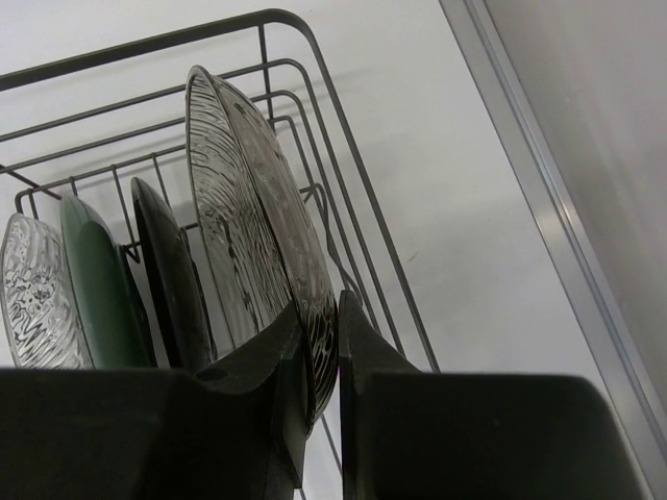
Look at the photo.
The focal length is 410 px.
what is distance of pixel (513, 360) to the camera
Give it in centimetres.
About 32.4 cm
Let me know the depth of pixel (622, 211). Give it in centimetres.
About 34.8 cm
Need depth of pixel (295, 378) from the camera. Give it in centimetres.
About 7.2 cm
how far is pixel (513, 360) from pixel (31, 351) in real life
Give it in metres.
About 0.314 m
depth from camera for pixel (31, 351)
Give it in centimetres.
About 18.3 cm
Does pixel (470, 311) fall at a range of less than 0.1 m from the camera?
No
